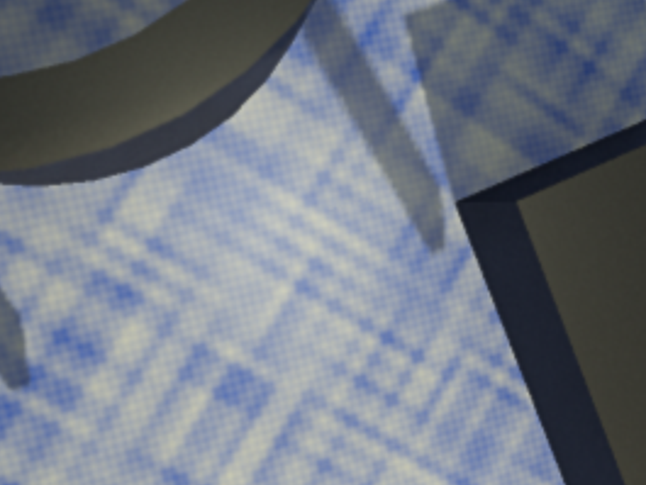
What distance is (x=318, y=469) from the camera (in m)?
0.140

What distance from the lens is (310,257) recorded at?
0.454ft

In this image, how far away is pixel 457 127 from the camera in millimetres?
141

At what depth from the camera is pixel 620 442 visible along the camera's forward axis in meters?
0.116
